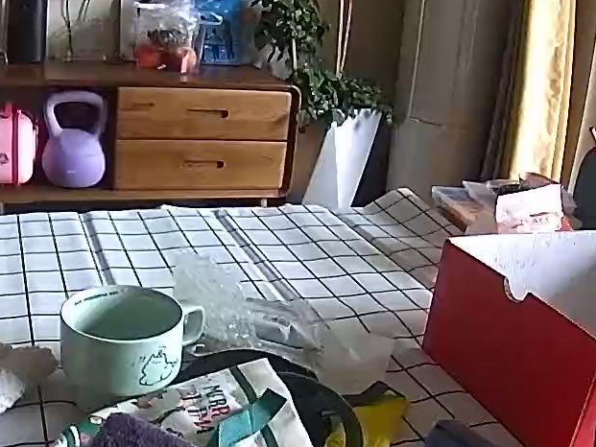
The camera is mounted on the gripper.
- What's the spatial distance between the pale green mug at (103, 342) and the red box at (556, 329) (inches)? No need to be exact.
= 12
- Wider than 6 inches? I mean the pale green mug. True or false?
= false
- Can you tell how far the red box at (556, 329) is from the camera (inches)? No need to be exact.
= 18
